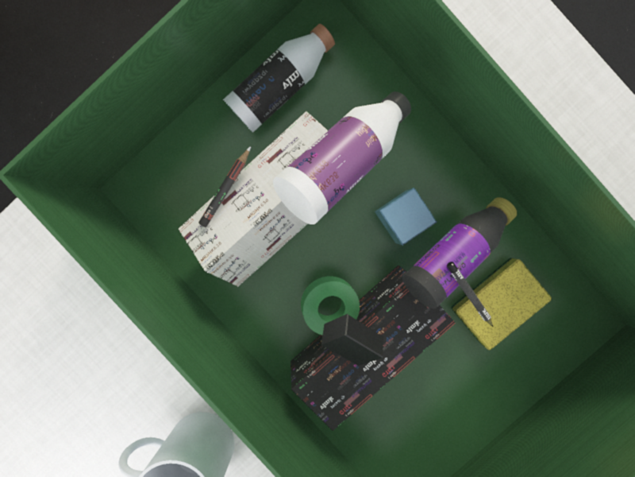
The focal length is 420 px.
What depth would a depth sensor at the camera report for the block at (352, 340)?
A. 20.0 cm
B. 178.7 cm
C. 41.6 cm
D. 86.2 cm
C.
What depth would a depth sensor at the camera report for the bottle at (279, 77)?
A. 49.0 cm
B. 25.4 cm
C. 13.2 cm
A.
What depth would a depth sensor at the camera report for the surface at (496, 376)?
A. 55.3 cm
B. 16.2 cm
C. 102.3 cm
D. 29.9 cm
A.
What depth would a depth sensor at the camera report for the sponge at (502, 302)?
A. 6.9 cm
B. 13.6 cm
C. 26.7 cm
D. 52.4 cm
D.
